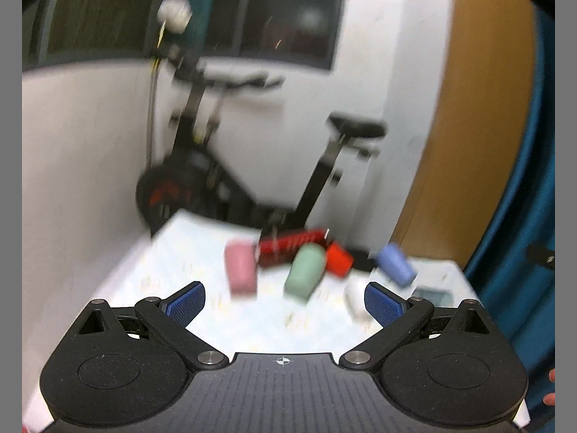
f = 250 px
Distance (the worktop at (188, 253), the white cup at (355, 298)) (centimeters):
39
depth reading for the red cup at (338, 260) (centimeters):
55
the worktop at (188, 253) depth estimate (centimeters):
56
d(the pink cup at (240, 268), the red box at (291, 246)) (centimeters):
14
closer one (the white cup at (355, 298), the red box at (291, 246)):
white cup
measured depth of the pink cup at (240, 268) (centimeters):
47
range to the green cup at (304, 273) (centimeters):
49
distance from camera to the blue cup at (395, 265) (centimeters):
57
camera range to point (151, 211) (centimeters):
107
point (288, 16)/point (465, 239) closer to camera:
point (465, 239)
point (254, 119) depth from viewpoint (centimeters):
111
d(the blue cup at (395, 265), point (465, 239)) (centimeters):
32
